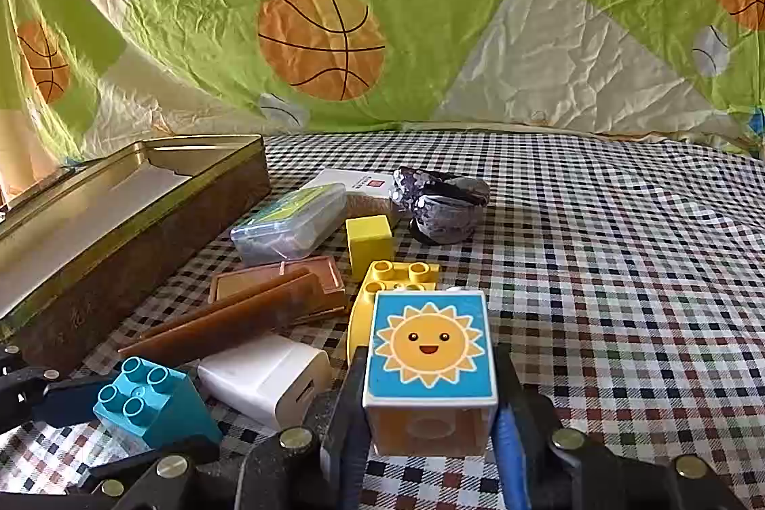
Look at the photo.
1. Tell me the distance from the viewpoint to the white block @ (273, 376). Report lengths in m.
Its depth is about 0.150 m.
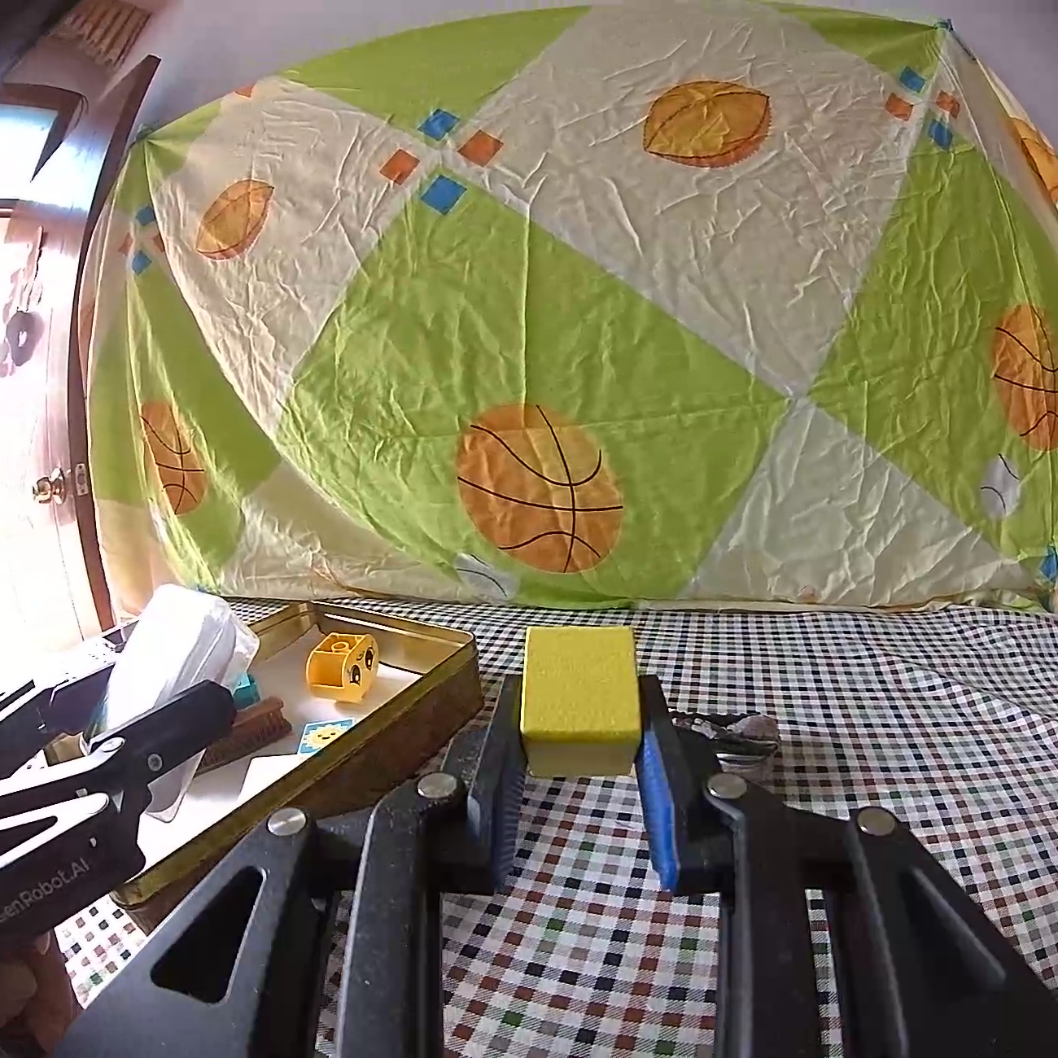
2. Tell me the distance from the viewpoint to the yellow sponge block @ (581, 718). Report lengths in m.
Its depth is about 0.099 m.
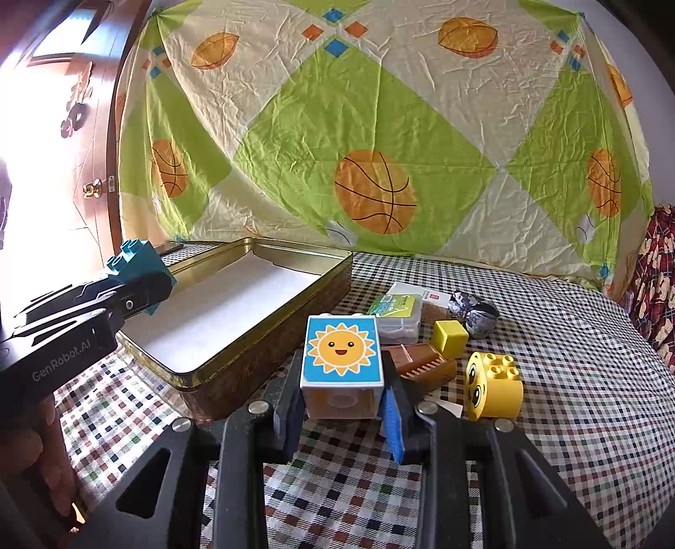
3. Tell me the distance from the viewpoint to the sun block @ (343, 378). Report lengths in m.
Its depth is about 0.093 m.
